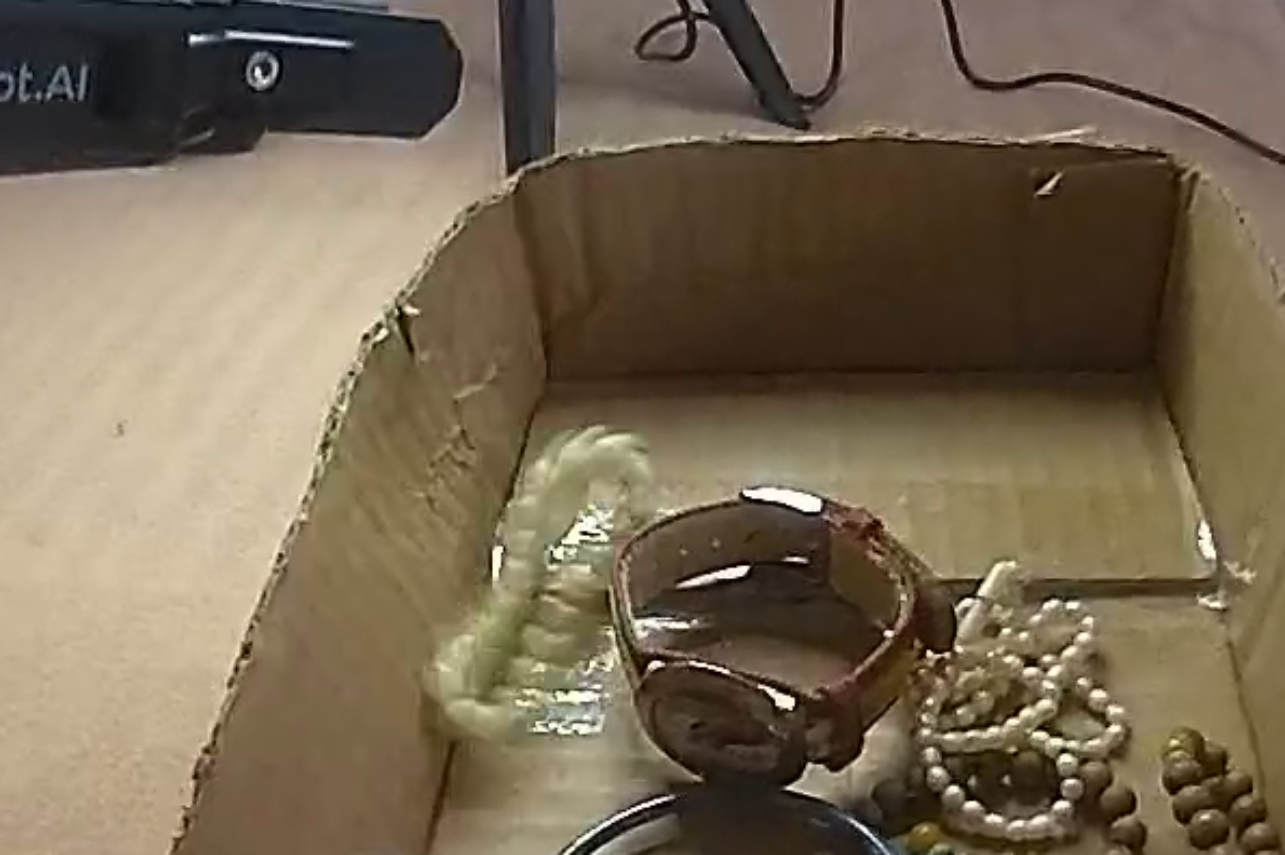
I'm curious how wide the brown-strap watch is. 6 centimetres
